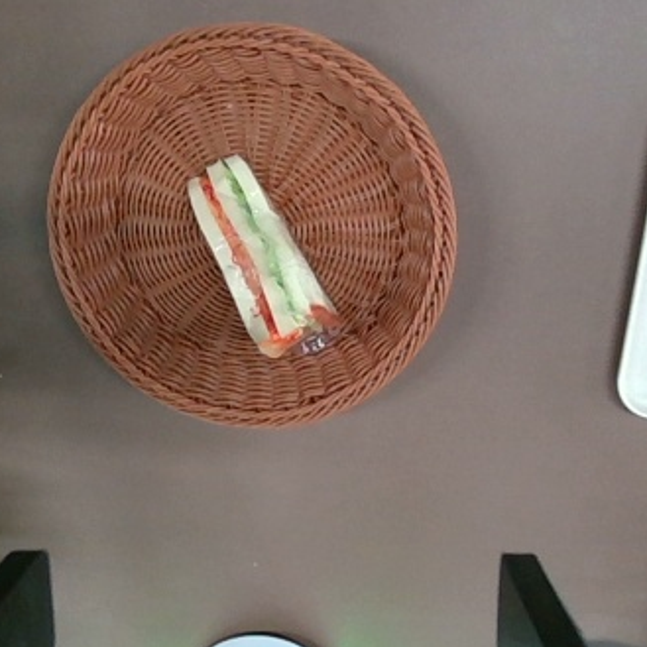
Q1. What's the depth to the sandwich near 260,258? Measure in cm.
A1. Depth: 51.0cm.

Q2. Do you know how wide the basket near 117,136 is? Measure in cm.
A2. Roughly 29.2cm.

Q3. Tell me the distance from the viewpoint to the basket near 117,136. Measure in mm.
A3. 550mm, roughly.

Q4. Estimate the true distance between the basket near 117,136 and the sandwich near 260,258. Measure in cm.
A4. roughly 14.7cm

